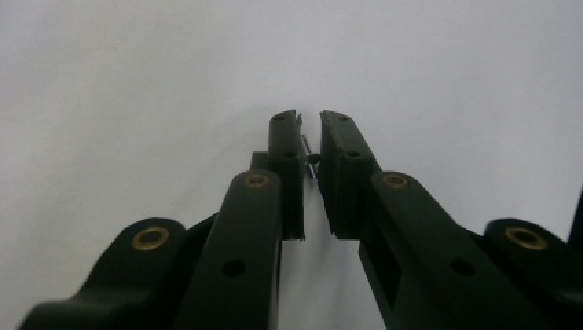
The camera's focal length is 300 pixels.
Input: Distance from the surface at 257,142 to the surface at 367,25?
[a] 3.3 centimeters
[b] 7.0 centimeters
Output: [b]
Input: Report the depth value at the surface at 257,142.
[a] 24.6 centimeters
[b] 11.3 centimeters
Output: [b]
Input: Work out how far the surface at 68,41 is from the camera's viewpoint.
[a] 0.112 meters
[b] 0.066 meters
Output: [a]
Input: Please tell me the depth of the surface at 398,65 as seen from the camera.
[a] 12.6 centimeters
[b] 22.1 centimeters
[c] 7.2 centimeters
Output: [a]
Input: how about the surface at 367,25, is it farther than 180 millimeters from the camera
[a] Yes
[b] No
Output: [b]
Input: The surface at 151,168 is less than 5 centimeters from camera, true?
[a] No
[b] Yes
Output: [a]
